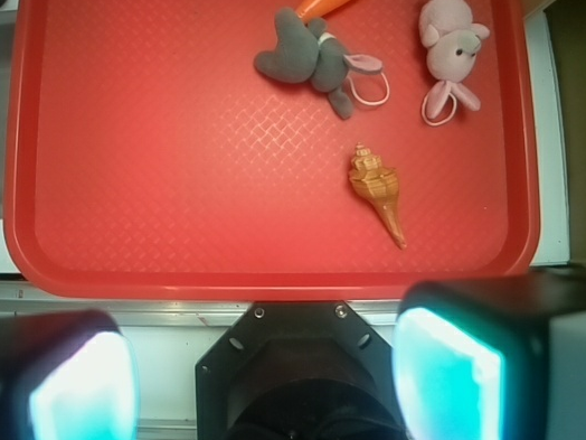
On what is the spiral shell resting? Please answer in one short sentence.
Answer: The spiral shell is resting on a red tray.
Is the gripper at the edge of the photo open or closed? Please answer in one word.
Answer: Open
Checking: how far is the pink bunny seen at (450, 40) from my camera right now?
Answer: Approx. 266 mm.
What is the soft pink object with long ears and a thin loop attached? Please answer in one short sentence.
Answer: It is a small plush bunny.
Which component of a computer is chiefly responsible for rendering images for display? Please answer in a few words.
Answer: The graphics processing unit
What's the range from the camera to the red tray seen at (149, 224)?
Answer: Approx. 278 mm.
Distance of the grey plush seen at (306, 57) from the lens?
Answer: Approx. 255 mm.
